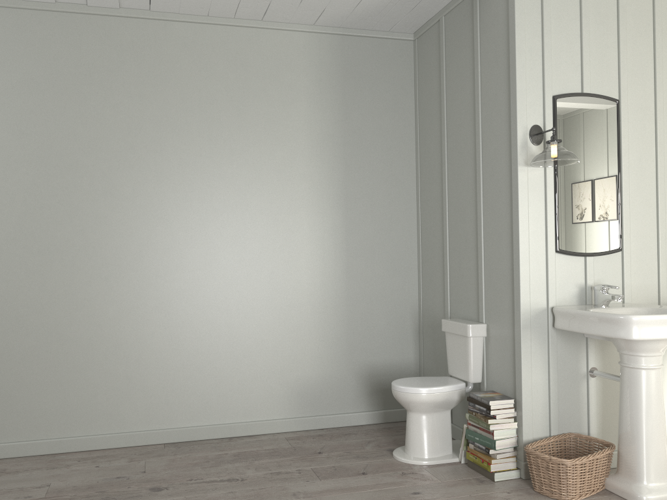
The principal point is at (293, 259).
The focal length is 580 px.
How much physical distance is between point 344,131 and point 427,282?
3.97 feet

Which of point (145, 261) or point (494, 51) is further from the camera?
point (145, 261)

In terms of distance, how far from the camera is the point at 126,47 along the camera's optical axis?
12.0ft

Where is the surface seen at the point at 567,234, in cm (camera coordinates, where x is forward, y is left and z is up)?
(307, -146, 13)

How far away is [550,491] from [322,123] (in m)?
2.60

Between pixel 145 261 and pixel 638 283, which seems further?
pixel 145 261

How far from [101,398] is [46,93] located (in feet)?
6.32

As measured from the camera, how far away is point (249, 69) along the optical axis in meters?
3.86

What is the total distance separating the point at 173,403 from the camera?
3.73m

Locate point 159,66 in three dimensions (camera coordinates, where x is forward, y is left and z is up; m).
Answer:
(3.72, 0.86, 1.24)

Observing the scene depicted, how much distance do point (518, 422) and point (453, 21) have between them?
244 cm

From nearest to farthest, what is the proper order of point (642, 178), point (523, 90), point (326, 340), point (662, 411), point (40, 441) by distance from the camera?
point (662, 411) → point (523, 90) → point (642, 178) → point (40, 441) → point (326, 340)

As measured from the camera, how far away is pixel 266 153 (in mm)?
3884

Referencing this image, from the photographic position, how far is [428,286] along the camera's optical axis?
13.2ft

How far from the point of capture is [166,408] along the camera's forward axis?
3716mm

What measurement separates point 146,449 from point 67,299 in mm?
1060

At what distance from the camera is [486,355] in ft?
11.0

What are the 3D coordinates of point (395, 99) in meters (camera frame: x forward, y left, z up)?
(4.11, -0.73, 1.14)

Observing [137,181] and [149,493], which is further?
[137,181]

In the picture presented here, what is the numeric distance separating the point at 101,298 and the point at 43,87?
53.1 inches

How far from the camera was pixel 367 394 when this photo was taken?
4.06 metres

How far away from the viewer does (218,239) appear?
12.5ft

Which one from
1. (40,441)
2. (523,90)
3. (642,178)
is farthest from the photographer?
(40,441)
